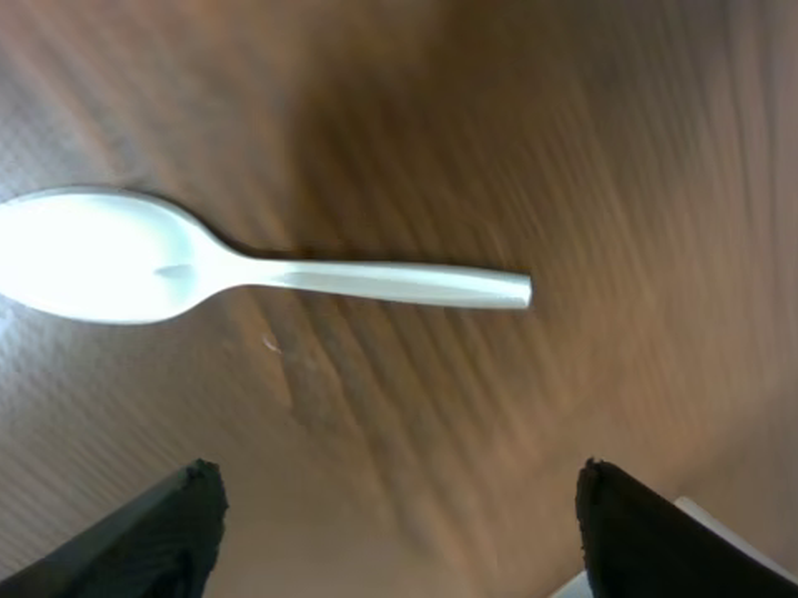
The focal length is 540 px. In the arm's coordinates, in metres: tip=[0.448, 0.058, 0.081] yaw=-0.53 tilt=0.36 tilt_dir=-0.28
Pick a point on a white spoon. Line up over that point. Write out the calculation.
White spoon: pixel (97, 254)
Where the gripper would land: (296, 306)
Error right in the picture ≈ -0.055 m
Error up in the picture ≈ 0.023 m
Picture right, in the arm's axes = (cos(yaw), sin(yaw)) = (cos(-0.53), sin(-0.53)) = (0.863, -0.506)
Picture up, in the arm's axes = (-sin(yaw), cos(yaw)) = (0.506, 0.863)
Move = error right × picture right + error up × picture up = -0.055 × (0.863, -0.506) + 0.023 × (0.506, 0.863) = (-0.036, 0.048) m
Goal = tip + move = (0.448, 0.058) + (-0.036, 0.048) = (0.412, 0.106) m
Distance to move = √((-0.036)² + 0.048²) = 0.060 m
Already lined up (within 0.02 m)? 0.060 ≥ 0.02, so no
